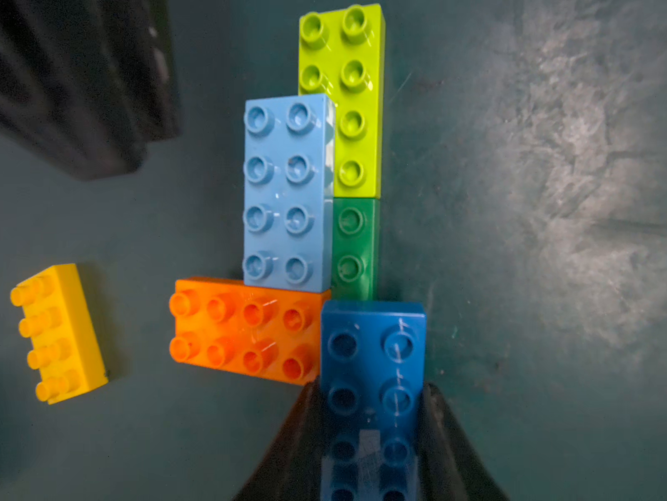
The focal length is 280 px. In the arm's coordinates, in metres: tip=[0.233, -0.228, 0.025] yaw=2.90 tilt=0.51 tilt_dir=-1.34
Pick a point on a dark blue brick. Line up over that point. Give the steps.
Dark blue brick: pixel (373, 347)
Where the gripper would land: (374, 403)
Gap right in the picture ≈ 0.004 m
Gap up in the picture ≈ 0.025 m
Picture right, in the arm's axes = (cos(yaw), sin(yaw)) = (cos(2.90), sin(2.90)) = (-0.971, 0.239)
Picture up, in the arm's axes = (-sin(yaw), cos(yaw)) = (-0.239, -0.971)
Move = gap right × picture right + gap up × picture up = 0.004 × (-0.971, 0.239) + 0.025 × (-0.239, -0.971) = (-0.010, -0.023) m
New position = tip + move = (0.233, -0.228) + (-0.010, -0.023) = (0.223, -0.251) m
Length of the move = √((-0.010)² + (-0.023)²) = 0.025 m
Already lined up (within 0.02 m)? 0.025 ≥ 0.02, so no
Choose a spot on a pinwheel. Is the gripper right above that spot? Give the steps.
Pinwheel: pixel (287, 191)
Where the gripper would land: (374, 403)
Gap right in the picture ≈ -0.027 m
Gap up in the picture ≈ 0.068 m
Picture right, in the arm's axes = (cos(yaw), sin(yaw)) = (cos(2.90), sin(2.90)) = (-0.971, 0.239)
Picture up, in the arm's axes = (-sin(yaw), cos(yaw)) = (-0.239, -0.971)
Move = gap right × picture right + gap up × picture up = -0.027 × (-0.971, 0.239) + 0.068 × (-0.239, -0.971) = (0.010, -0.072) m
New position = tip + move = (0.233, -0.228) + (0.010, -0.072) = (0.243, -0.300) m
Length of the move = √(0.010² + (-0.072)²) = 0.073 m
Lined up (within 0.02 m)? 0.073 ≥ 0.02, so no
